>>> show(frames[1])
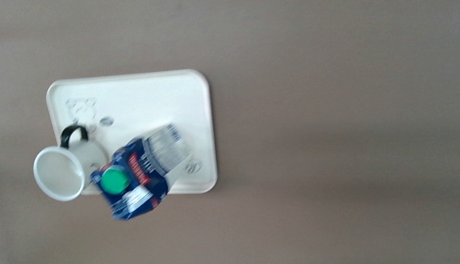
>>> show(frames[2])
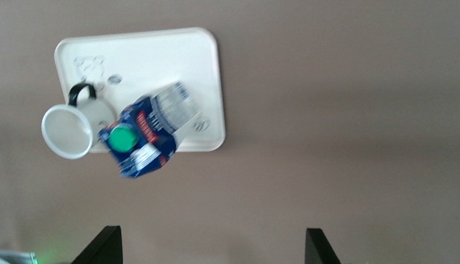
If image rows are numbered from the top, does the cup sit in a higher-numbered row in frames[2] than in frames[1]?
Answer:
no
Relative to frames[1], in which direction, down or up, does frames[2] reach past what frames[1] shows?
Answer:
down
